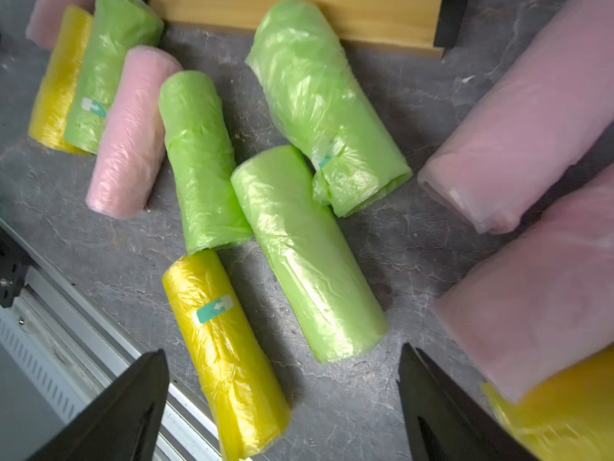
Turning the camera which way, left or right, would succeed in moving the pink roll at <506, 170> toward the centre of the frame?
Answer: Right
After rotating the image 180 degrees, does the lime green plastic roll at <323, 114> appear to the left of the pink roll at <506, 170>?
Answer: No
